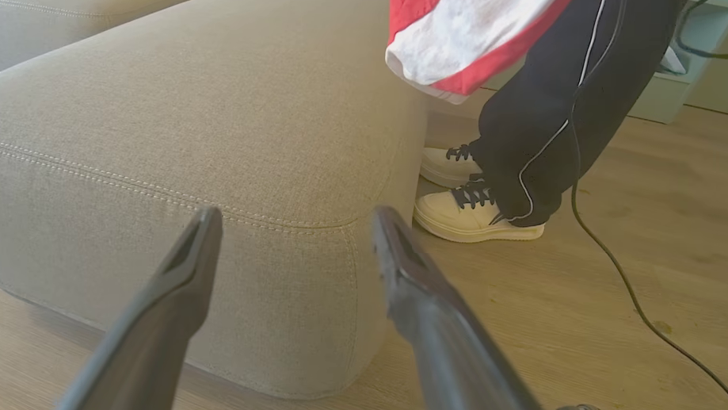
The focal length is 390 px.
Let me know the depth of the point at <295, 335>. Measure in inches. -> 14.4 in.
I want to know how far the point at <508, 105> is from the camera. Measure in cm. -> 75.7 cm.
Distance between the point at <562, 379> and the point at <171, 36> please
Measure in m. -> 0.801 m.
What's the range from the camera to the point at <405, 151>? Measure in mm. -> 468 mm.
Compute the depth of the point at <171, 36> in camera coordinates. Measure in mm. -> 518 mm.
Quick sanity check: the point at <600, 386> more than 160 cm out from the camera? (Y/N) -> N.
